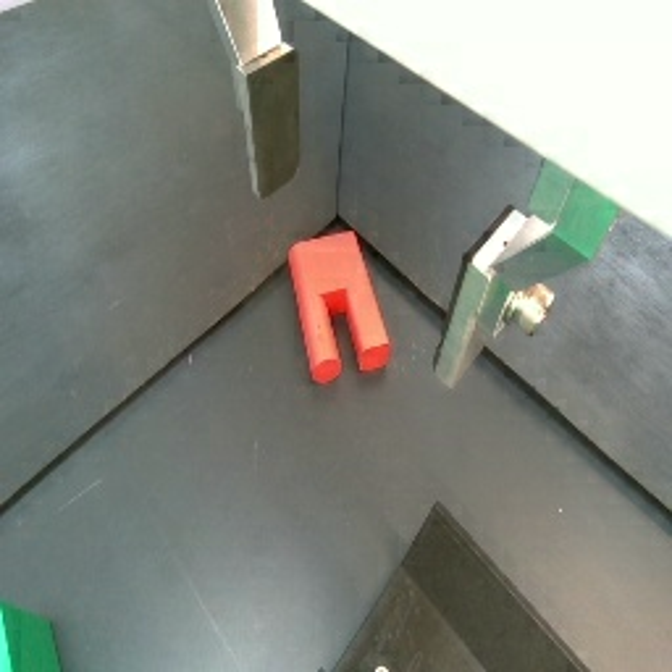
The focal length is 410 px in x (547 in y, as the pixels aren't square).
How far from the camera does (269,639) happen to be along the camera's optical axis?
0.814 ft

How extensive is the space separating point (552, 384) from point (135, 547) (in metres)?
0.312

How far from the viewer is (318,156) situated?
394 millimetres

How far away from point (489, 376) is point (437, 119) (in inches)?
6.83

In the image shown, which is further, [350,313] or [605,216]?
[350,313]

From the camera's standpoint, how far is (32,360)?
11.15 inches

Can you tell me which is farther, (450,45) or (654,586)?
(654,586)

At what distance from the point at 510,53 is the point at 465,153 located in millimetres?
305

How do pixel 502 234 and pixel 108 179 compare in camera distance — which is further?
pixel 108 179

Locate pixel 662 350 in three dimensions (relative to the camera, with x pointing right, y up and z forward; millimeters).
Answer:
(229, -6, 278)

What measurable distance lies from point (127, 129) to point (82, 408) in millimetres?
159

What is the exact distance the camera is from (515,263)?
10.2 cm

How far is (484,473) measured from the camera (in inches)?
11.68

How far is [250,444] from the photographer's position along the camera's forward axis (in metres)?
0.307

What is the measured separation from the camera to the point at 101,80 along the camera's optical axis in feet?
0.975

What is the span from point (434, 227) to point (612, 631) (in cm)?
24.8

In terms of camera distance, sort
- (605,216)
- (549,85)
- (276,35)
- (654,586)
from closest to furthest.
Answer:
(549,85), (605,216), (276,35), (654,586)

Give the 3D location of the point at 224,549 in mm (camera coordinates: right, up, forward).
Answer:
(-69, -105, 272)

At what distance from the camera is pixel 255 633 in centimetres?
24.9

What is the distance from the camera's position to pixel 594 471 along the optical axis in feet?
0.976

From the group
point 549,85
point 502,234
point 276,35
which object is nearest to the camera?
point 549,85

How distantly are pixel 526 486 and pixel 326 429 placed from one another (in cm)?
14.7

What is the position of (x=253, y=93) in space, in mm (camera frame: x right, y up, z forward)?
(-26, 64, 142)
